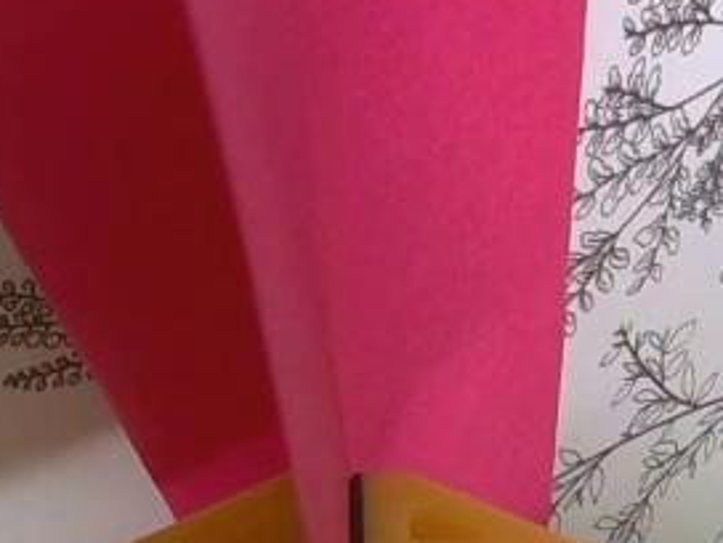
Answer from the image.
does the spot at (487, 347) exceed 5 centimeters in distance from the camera Yep
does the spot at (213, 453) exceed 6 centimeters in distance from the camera Yep
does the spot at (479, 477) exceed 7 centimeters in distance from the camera Yep
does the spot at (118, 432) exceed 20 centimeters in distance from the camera Nope
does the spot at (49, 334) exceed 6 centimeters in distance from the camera Yep
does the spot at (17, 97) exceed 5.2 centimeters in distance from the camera Yep
